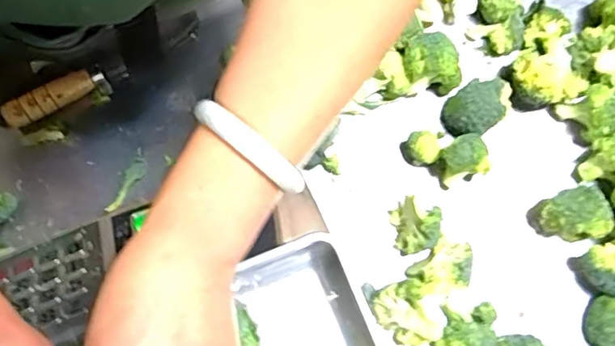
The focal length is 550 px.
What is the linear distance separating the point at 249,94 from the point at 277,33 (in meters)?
0.03

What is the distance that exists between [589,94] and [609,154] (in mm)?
58

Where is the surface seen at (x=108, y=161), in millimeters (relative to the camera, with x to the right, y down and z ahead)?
(-186, -11, 514)

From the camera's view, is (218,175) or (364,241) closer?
(218,175)

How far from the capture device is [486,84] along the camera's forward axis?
497 mm

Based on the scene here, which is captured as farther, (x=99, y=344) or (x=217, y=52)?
(x=217, y=52)

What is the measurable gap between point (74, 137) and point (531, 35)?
451 millimetres

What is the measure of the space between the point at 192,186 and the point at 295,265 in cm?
12.7

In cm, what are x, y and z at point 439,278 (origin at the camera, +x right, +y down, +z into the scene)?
(10.9, 8.7, 45.5)

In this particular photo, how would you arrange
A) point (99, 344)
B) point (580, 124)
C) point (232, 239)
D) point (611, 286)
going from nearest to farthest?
point (99, 344) < point (232, 239) < point (611, 286) < point (580, 124)

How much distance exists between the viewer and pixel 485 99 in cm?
49.4

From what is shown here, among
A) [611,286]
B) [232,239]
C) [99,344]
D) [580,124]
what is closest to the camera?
[99,344]

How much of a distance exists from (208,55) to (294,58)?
0.29 metres

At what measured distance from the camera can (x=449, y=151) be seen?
486mm

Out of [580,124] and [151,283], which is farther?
[580,124]

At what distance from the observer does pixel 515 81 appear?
514 millimetres

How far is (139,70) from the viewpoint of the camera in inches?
15.49

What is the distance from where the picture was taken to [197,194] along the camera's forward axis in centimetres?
28.2

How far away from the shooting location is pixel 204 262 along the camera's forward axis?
290mm

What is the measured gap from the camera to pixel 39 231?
0.50 meters

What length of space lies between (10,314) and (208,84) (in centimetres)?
29.7

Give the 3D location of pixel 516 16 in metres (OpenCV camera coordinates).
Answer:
(0.200, -0.149, 0.526)

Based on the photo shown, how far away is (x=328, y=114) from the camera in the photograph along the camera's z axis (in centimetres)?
28.9
